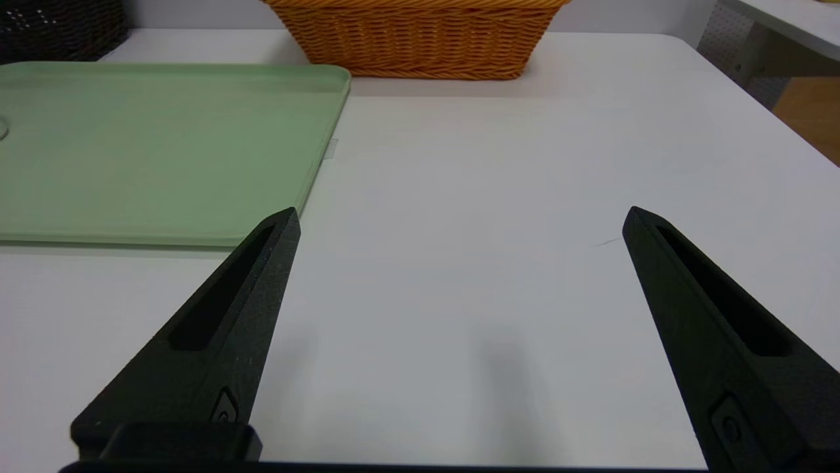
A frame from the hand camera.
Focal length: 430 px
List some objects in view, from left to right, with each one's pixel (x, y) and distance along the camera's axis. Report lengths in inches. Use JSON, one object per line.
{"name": "green tray", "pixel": [153, 154], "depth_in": 13.3}
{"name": "brown wicker basket", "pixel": [466, 39], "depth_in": 15.9}

